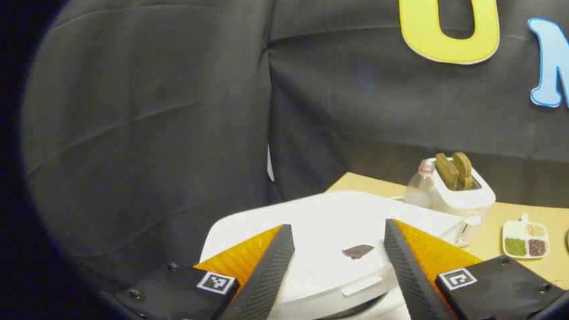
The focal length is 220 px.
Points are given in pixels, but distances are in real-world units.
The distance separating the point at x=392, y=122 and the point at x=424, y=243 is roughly 0.474 m.
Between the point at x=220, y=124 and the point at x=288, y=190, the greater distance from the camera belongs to the point at x=288, y=190.
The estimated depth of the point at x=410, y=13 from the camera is 0.320 m.
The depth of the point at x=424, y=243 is 0.098 m.
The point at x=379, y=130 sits 0.526 m from the camera.
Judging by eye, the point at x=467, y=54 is 0.286 m from the camera.
